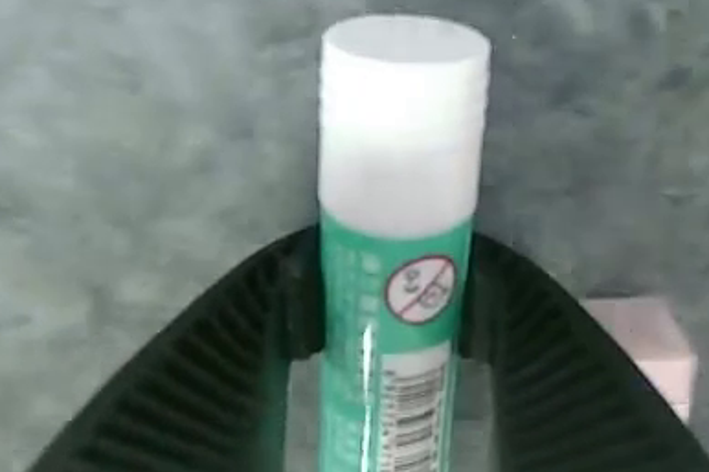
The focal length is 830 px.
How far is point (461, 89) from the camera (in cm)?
9.9
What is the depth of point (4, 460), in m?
0.139
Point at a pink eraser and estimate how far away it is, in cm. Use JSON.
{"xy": [641, 324], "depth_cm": 13.0}
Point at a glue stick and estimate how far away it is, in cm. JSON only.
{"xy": [406, 79], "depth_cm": 9.6}
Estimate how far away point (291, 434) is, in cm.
14.1
